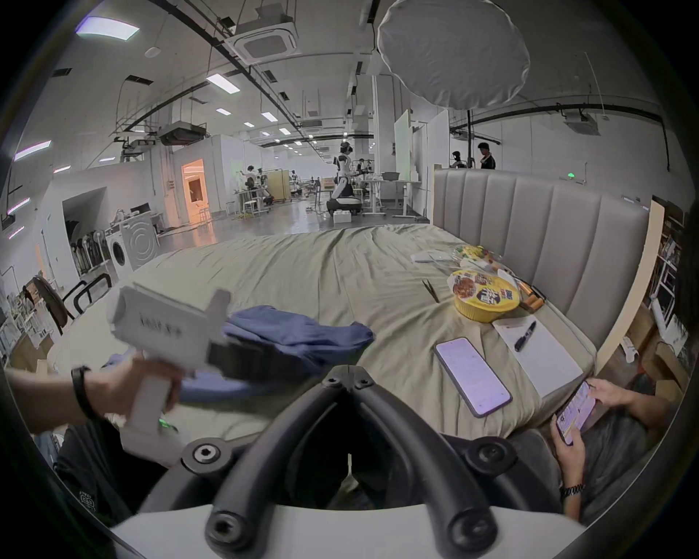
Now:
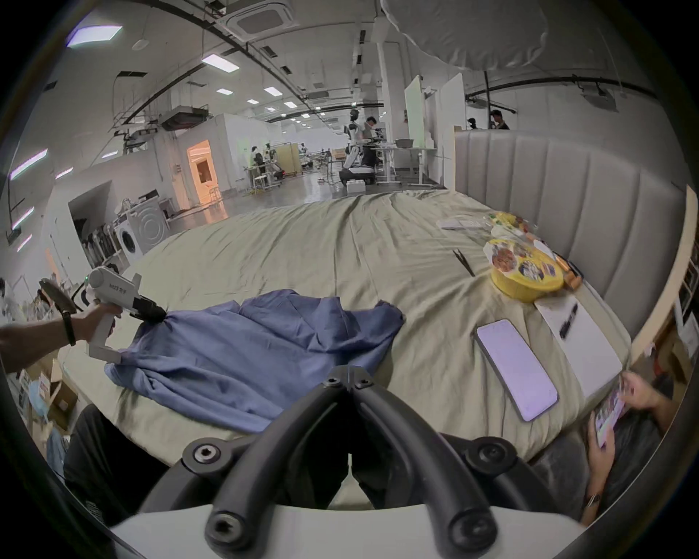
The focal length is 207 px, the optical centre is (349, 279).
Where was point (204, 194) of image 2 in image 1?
[194, 214]
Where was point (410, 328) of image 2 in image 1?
[379, 344]
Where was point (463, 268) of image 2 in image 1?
[429, 296]
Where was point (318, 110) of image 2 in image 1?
[310, 138]
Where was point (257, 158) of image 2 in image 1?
[248, 182]
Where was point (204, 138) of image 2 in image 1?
[199, 157]
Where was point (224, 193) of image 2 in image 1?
[213, 214]
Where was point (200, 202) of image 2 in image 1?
[189, 221]
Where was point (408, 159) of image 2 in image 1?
[394, 191]
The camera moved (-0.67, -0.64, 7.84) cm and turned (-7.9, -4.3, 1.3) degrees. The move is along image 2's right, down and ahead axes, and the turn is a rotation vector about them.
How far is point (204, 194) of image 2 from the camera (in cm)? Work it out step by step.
Match in image 1: (194, 214)
Lens distortion: too large to triangulate
Estimated depth ≈ 574.5 cm
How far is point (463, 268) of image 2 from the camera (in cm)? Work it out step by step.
Match in image 1: (429, 296)
Lens distortion: too large to triangulate
Estimated depth ≈ 41.6 cm
